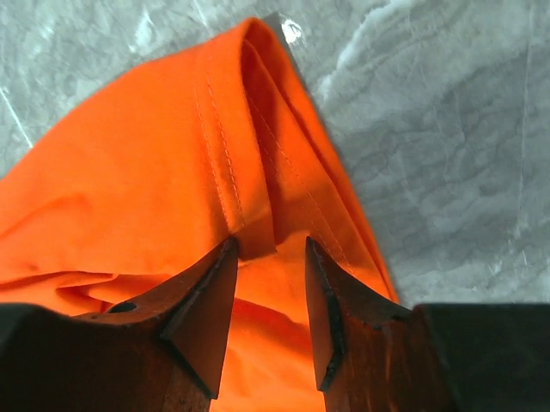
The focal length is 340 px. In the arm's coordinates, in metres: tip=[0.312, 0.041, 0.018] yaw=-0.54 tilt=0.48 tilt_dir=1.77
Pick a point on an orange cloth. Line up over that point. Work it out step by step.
Orange cloth: pixel (203, 146)
Where the gripper would land: (269, 245)
Offset right in the picture ~ -0.025 m
Offset up in the picture ~ 0.045 m
Picture right, in the arm's axes = (cos(yaw), sin(yaw)) = (cos(-0.54), sin(-0.54)) = (0.858, -0.514)
Picture up, in the arm's axes = (-sin(yaw), cos(yaw)) = (0.514, 0.858)
Move = offset right * picture right + offset up * picture up = -0.025 * (0.858, -0.514) + 0.045 * (0.514, 0.858) = (0.002, 0.051) m
Goal = tip + move = (0.312, 0.041) + (0.002, 0.051) = (0.314, 0.092) m
Distance to move = sqrt(0.002**2 + 0.051**2) = 0.051 m
Lined up already (within 0.02 m)? 0.051 >= 0.02, so no
